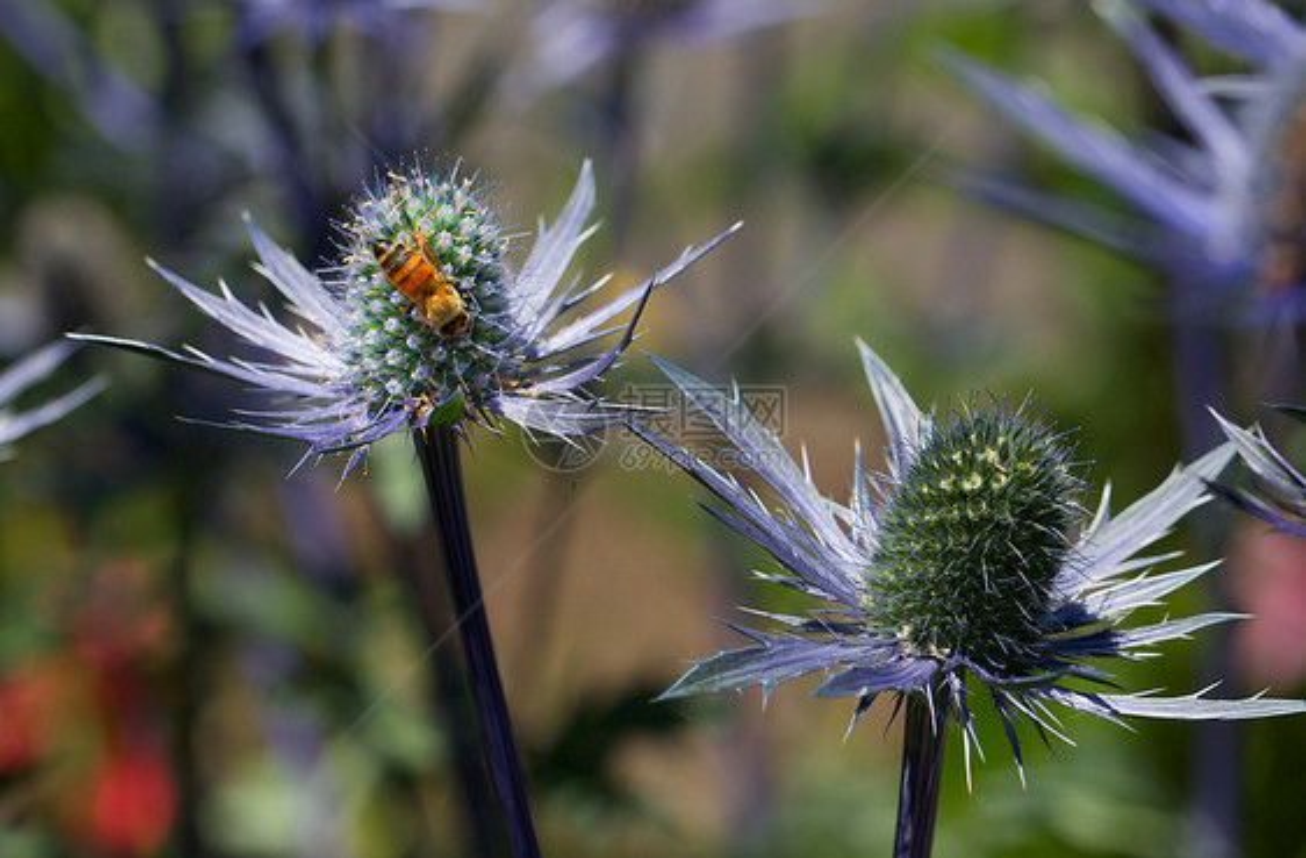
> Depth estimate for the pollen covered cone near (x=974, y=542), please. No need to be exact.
around 20 centimetres
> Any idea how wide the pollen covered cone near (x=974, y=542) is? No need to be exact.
around 2 centimetres
